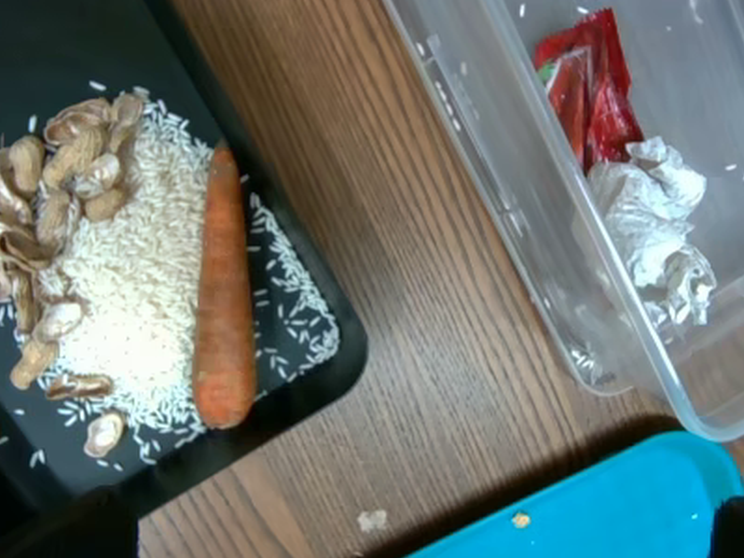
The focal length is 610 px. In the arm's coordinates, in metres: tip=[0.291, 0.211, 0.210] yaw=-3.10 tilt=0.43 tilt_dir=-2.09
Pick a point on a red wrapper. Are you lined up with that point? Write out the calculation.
Red wrapper: at (578, 55)
Spot straight below the gripper: (322, 334)
Error right in the picture ≈ 0.120 m
Error up in the picture ≈ 0.137 m
Picture right, in the arm's axes = (cos(yaw), sin(yaw)) = (cos(-3.10), sin(-3.10)) = (-0.999, -0.042)
Picture up, in the arm's axes = (-sin(yaw), cos(yaw)) = (0.042, -0.999)
Move = error right × picture right + error up × picture up = 0.120 × (-0.999, -0.042) + 0.137 × (0.042, -0.999) = (-0.114, -0.142) m
Target = tip + move = (0.291, 0.211) + (-0.114, -0.142) = (0.177, 0.069) m
Distance to move = √((-0.114)² + (-0.142)²) = 0.182 m
Lined up (within 0.02 m)? 0.182 ≥ 0.02, so no
